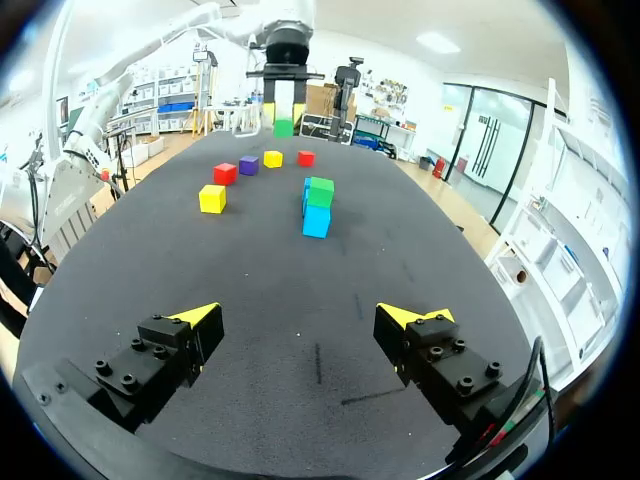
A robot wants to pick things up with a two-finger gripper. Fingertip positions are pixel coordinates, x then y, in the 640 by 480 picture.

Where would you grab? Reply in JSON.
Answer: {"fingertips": [[197, 202], [230, 205]]}

